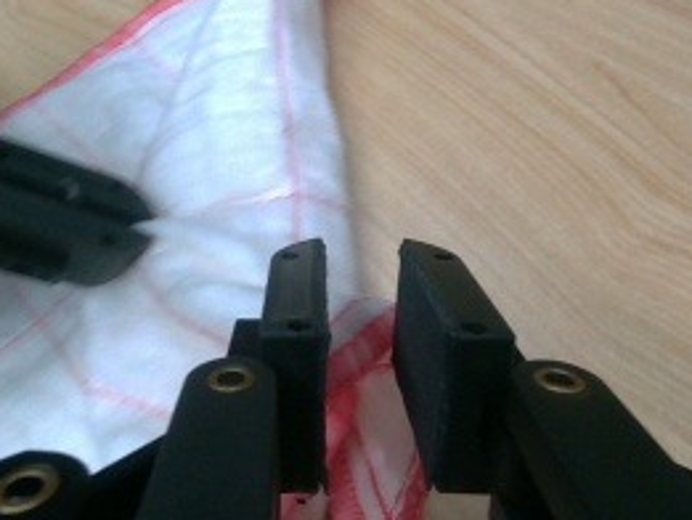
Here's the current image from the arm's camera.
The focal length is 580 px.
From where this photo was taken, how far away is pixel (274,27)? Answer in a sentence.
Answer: Looking through the camera, pixel (274,27) is about 0.195 metres away.
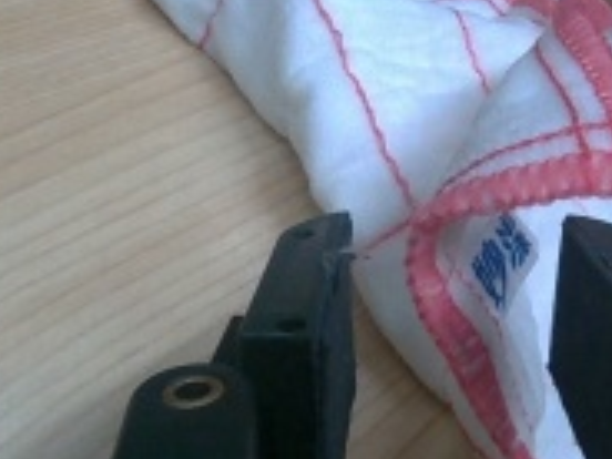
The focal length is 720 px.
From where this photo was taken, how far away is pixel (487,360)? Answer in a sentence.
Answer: Looking through the camera, pixel (487,360) is about 0.117 metres away.
